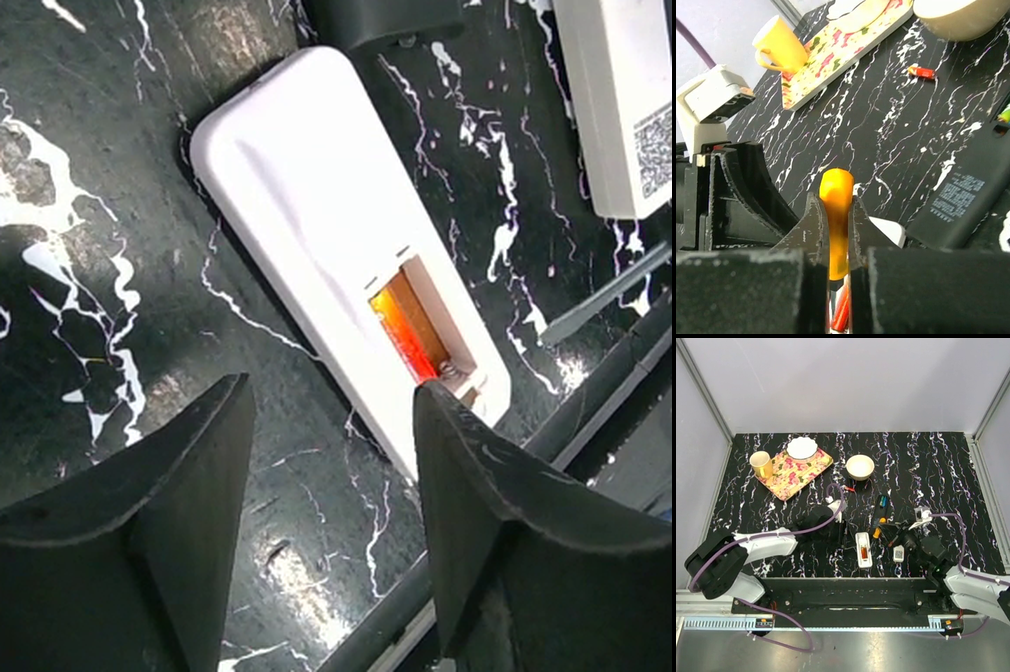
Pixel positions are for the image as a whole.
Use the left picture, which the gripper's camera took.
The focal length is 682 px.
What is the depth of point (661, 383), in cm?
31.6
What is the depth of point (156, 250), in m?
0.17
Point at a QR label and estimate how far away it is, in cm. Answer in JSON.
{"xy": [658, 148], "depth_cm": 24.6}
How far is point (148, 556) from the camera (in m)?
0.07
